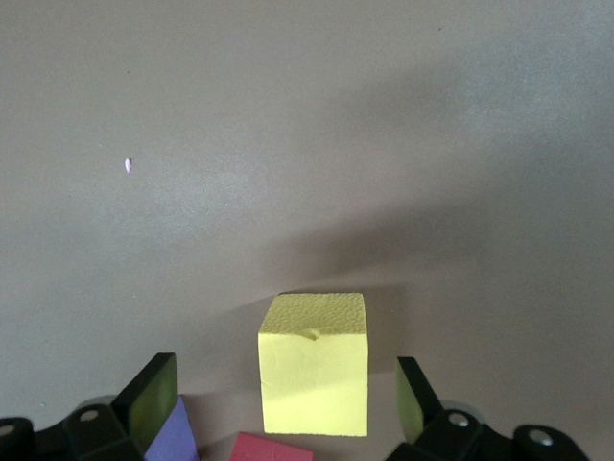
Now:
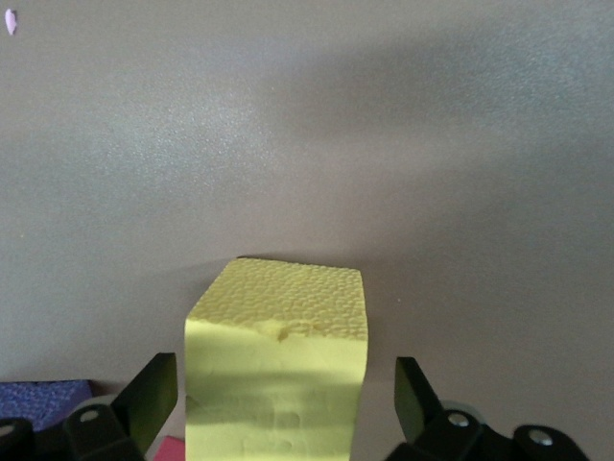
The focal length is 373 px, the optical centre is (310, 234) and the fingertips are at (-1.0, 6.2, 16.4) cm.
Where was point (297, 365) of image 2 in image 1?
[326, 356]
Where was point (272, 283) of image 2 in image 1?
[305, 308]
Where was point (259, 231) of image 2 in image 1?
[291, 275]
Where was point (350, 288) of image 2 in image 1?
[356, 305]
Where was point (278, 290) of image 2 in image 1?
[310, 311]
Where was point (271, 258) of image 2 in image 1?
[302, 292]
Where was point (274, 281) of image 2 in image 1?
[306, 306]
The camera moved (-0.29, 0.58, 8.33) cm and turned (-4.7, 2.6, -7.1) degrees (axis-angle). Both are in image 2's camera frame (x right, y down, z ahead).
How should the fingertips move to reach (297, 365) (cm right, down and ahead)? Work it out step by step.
Same point in image 1: (326, 356)
Lens distortion: small
With the camera's turn undone = (326, 356) rotated by (4.7, -2.6, 7.1) degrees = (296, 323)
Disparity in y = 323 - 365 = -42 px
Pixels from centre = 323 - 234 = 89 px
Depth = (focal length × move down - pixels from centre × move ahead) / disparity = (373 × 0.58 - 89 × 8.33) / (-42) = (216.34 - 741.37) / (-42) = -525.03 / (-42) = 12.5 cm
Right of the camera = (x - centre x) × depth / focal length = (297 - 310) × 12.5 / 373 = -0.4 cm
Down from the camera = (y - centre y) × depth / focal length = (365 - 234) × 12.5 / 373 = 4.4 cm
Offset = (right, down, depth) - fingertips = (-0.4, 4.4, 12.5) - (-1.0, 6.2, 16.4) = (0.6, -1.8, -3.9) cm
Between the fingers? no
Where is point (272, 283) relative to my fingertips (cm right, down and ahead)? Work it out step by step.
Same point in image 1: (305, 308)
Lens distortion: small
With the camera's turn undone = (305, 308) rotated by (4.7, -2.6, 7.1) degrees = (281, 275)
Disparity in x = 281 - 272 = 9 px, too small to triangulate
Depth ≈ 15.0 cm
Right of the camera = (x - centre x) × depth / focal length = (272 - 310) × 15.0 / 373 = -1.5 cm
Down from the camera = (y - centre y) × depth / focal length = (283 - 234) × 15.0 / 373 = 2.0 cm
Offset = (right, down, depth) - fingertips = (-1.5, 2.0, 15.0) - (-1.0, 6.2, 16.4) = (-0.5, -4.2, -1.4) cm
Between the fingers? no
